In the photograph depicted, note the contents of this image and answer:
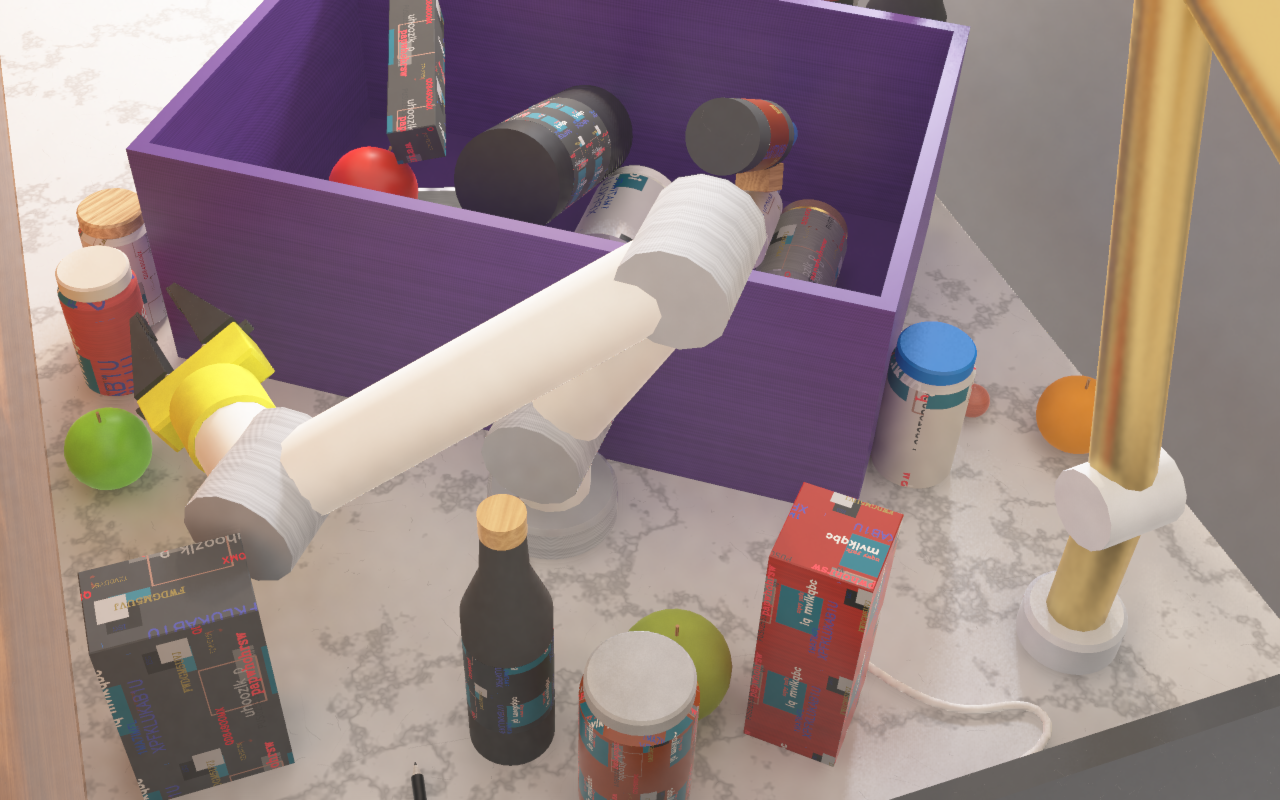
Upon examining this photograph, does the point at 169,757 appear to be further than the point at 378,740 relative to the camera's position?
No

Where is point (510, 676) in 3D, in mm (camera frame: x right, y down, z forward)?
(-83, 177, 965)

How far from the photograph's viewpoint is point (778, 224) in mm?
1374

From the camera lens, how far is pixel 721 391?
1.156m

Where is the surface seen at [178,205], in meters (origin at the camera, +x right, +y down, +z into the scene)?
(-0.364, -0.153, 1.188)

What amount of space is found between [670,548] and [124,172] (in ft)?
2.343

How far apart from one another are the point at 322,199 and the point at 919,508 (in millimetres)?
530

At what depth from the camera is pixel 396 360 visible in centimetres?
123.8

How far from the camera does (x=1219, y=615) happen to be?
1.151 meters

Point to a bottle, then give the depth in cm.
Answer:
(544, 156), 117.5 cm

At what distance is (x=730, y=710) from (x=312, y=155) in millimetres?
710

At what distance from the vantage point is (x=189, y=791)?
101.4cm

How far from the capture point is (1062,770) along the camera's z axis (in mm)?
889

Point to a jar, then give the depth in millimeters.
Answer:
(100, 315), 1210 millimeters

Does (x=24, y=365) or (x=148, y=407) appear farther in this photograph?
(x=24, y=365)

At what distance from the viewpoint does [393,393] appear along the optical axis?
0.967 metres

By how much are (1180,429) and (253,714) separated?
899 mm

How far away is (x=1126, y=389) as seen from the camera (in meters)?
0.954

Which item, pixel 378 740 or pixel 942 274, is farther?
pixel 942 274
